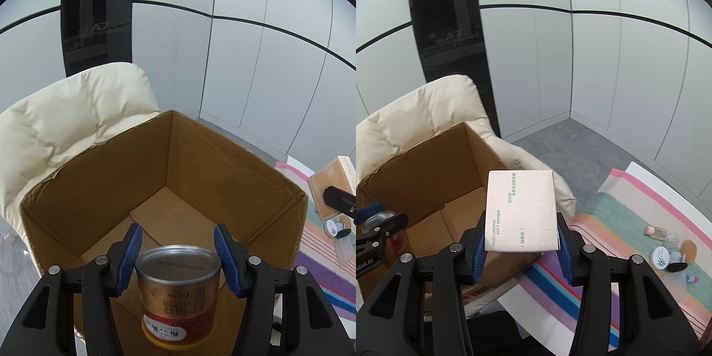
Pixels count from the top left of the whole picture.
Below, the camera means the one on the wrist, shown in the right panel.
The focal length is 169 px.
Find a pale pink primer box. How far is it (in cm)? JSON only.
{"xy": [521, 210], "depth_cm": 9.6}
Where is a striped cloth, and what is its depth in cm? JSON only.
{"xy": [615, 213], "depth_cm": 35.4}
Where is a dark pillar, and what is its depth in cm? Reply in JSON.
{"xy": [453, 55], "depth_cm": 70.1}
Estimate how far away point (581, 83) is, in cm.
121.3
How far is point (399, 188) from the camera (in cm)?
32.0
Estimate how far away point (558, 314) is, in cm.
22.3
